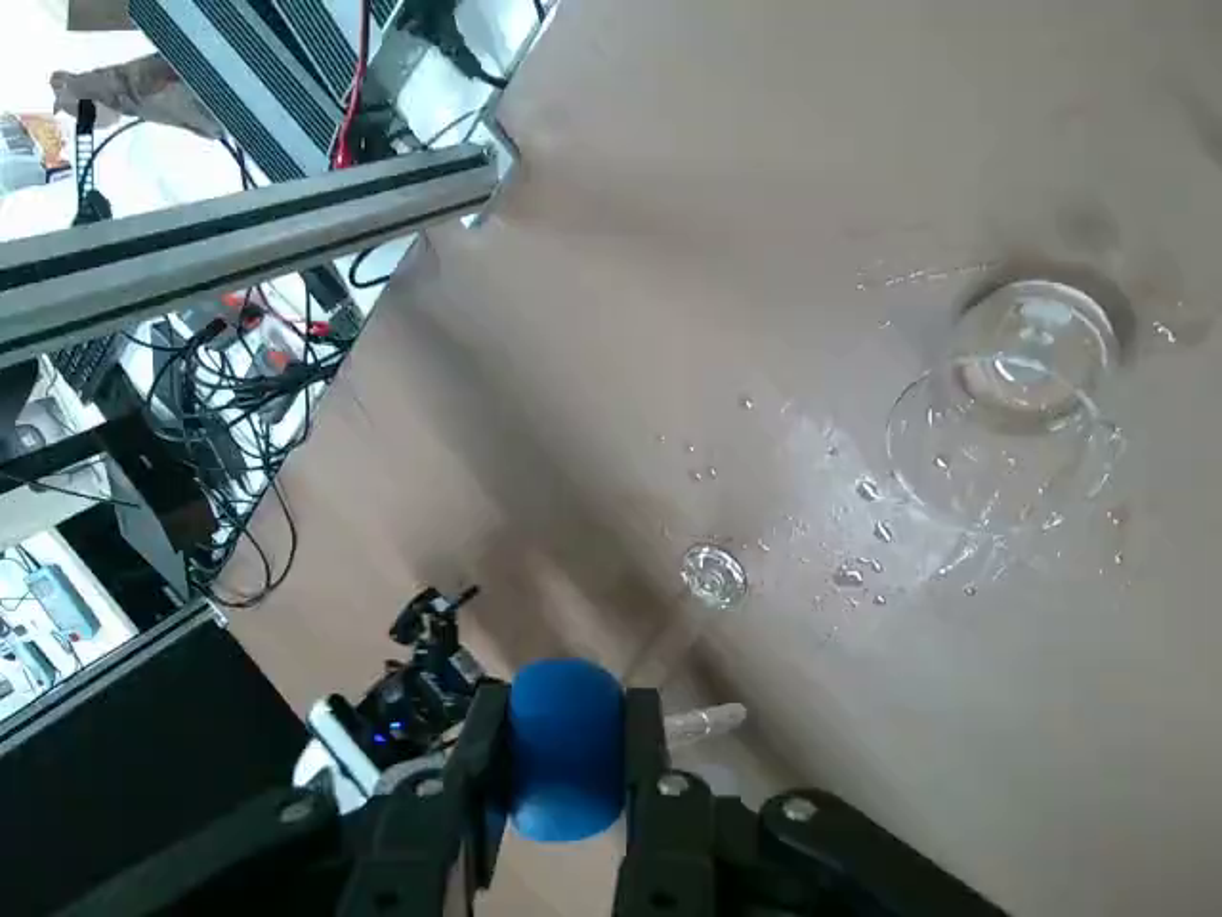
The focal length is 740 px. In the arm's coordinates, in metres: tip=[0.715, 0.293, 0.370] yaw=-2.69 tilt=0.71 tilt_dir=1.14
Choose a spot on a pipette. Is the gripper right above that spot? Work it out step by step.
Pipette: at (568, 746)
Where the gripper would land: (955, 274)
Gap right in the image ≈ 0.011 m (as if seen from straight overhead; perspective puts the point's pixel left of the landing spot)
Gap up in the image ≈ 0.017 m (as if seen from straight overhead; perspective puts the point's pixel below the landing spot)
Image right, in the arm's axes = (cos(yaw), sin(yaw)) = (cos(-2.69), sin(-2.69)) = (-0.900, -0.436)
Image up, in the arm's axes = (-sin(yaw), cos(yaw)) = (0.436, -0.900)
Move = gap right · image right + gap up · image up = 0.011 · (-0.900, -0.436) + 0.017 · (0.436, -0.900) = (-0.002, -0.020) m
New position = tip + move = (0.715, 0.293) + (-0.002, -0.020) = (0.713, 0.273) m
Length of the move = √((-0.002)² + (-0.020)²) = 0.02010 m
Lined up (within 0.02 m)? 0.02010 ≥ 0.02, so no
